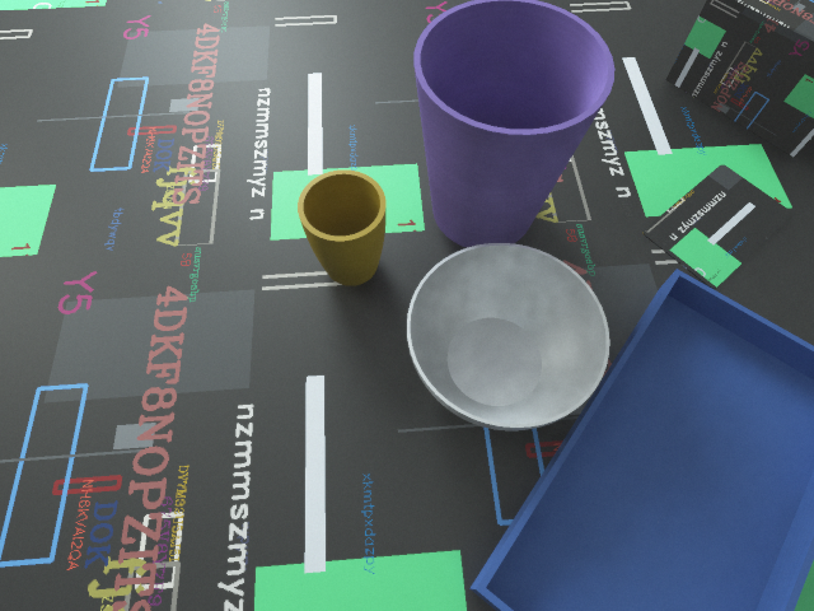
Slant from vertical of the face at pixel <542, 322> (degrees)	38 deg
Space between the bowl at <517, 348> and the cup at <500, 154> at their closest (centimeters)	1.9 centimetres
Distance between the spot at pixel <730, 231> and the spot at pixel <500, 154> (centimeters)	18.9 centimetres
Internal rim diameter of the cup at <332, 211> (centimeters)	3.9 centimetres
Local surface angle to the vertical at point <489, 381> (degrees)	90 deg
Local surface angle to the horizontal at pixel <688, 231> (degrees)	0 deg
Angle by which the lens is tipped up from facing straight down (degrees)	27 deg
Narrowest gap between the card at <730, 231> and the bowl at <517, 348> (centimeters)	9.0 centimetres
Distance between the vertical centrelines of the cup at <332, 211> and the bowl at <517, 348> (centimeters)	10.3 centimetres
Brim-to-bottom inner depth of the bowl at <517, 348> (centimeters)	4.3 centimetres
